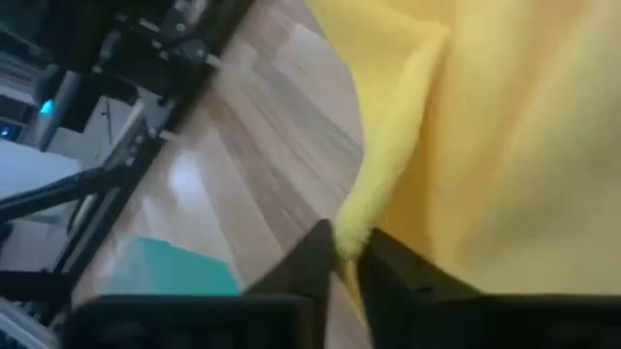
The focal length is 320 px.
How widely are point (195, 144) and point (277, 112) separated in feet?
0.426

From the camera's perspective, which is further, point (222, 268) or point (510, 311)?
point (222, 268)

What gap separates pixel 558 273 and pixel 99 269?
49.9 centimetres

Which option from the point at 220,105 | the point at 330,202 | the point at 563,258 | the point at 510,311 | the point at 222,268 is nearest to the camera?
the point at 510,311

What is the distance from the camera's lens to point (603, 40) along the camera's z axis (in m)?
0.130

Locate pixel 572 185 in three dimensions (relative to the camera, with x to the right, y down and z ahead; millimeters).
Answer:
(103, 4, 123)

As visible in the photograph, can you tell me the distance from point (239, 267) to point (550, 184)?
202mm

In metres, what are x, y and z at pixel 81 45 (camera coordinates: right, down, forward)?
(-0.221, -0.126, 0.301)

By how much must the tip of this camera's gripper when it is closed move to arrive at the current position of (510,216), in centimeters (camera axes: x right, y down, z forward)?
(7.4, -0.1, 2.4)

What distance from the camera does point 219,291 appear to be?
22.5cm

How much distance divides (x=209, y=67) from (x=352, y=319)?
0.312 m

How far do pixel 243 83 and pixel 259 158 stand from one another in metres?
0.100

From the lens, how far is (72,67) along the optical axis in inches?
12.10

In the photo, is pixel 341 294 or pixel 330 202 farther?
pixel 330 202

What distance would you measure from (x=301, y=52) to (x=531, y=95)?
0.183 metres

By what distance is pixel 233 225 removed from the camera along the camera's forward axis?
26.2 cm

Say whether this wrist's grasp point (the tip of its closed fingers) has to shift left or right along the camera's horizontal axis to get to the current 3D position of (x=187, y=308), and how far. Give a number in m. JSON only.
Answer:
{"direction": "left", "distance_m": 0.024}

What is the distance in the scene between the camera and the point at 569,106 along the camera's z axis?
12.9 centimetres

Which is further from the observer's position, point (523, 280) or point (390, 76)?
point (390, 76)

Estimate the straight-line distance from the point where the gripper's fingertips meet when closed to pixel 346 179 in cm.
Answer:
9.3

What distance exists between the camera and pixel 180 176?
1.145 ft

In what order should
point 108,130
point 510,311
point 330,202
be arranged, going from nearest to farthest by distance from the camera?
1. point 510,311
2. point 330,202
3. point 108,130

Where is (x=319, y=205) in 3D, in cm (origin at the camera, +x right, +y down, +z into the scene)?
(0.6, 1.9, 20.8)

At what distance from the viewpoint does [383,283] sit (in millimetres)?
74

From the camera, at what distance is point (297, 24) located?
0.288 m

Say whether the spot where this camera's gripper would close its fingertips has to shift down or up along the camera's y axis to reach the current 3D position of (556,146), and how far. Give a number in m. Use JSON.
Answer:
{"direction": "up", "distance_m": 0.030}

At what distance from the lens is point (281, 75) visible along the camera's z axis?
280 millimetres
